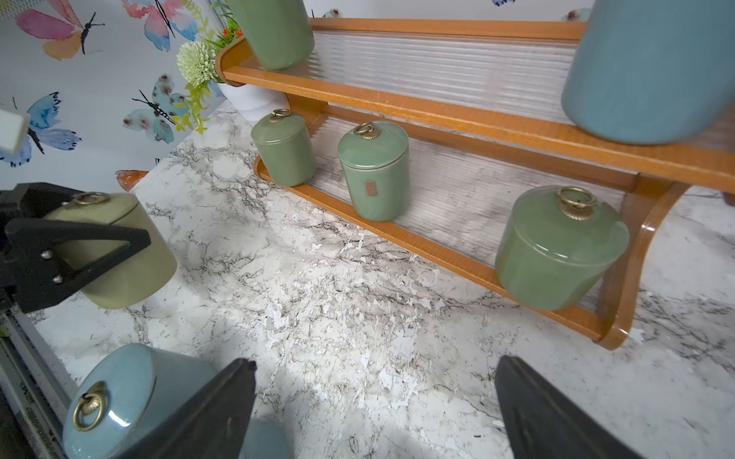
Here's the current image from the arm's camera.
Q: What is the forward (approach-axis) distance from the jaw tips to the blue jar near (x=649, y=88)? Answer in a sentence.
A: Projected onto the approach axis, the distance from the fingertips to the blue jar near (x=649, y=88) comes to 3.1 inches.
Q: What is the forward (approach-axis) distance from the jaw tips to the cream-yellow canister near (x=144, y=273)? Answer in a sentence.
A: Projected onto the approach axis, the distance from the fingertips to the cream-yellow canister near (x=144, y=273) comes to 5.8 inches.
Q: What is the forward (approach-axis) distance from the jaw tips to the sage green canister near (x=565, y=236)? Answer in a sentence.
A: Projected onto the approach axis, the distance from the fingertips to the sage green canister near (x=565, y=236) comes to 4.0 inches.
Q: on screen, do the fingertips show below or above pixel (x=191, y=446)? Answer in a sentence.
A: The fingertips appear above pixel (x=191, y=446) in the picture.
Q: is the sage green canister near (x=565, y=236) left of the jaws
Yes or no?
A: no
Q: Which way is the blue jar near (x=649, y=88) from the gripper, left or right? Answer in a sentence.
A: Relative to my fingers, the blue jar near (x=649, y=88) is on my right.
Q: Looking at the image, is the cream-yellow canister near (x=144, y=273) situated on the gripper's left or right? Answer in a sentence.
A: With the gripper as reference, the cream-yellow canister near (x=144, y=273) sits to the left.
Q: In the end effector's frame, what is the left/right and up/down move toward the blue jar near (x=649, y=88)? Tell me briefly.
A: Move 5.1 inches to the right and 3.5 inches up.
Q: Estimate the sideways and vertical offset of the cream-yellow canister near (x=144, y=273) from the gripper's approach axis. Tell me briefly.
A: Move 9.1 inches to the left and 2.5 inches down.
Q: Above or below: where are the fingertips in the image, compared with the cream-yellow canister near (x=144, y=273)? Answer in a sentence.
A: In the image, the fingertips are below the cream-yellow canister near (x=144, y=273).
